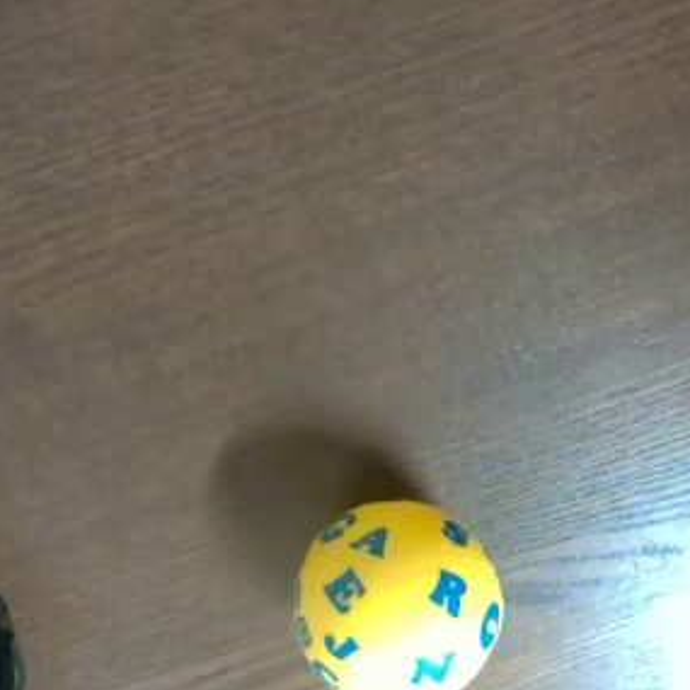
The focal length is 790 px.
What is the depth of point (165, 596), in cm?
28.2
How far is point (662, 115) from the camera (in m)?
0.274
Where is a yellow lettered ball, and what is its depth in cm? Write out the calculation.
Location: (398, 599)
Endpoints: (296, 606), (502, 606)
Size in pixels = 502 - 296 = 206 px
True size ~ 6.3 cm
Depth = focal length * true size / size in pixels = 790 * 6.3 / 206 = 24.2 cm
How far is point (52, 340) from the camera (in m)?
0.264
